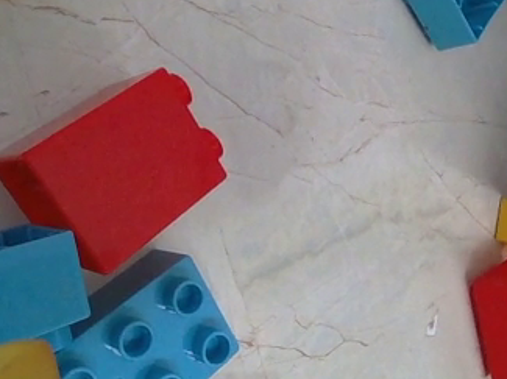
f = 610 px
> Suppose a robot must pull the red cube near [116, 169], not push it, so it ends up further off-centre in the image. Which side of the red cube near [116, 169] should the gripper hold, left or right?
Left
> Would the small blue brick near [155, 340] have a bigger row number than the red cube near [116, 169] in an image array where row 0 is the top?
Yes
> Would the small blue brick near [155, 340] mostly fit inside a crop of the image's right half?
No
